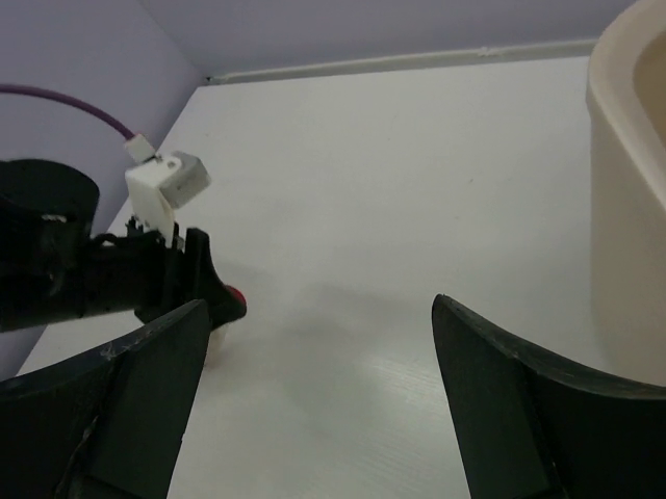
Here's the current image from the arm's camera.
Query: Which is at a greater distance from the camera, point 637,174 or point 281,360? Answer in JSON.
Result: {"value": "point 281,360"}
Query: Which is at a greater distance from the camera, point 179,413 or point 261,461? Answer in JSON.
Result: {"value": "point 261,461"}
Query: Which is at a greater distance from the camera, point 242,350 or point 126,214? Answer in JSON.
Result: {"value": "point 126,214"}
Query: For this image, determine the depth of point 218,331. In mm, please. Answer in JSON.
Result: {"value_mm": 461}
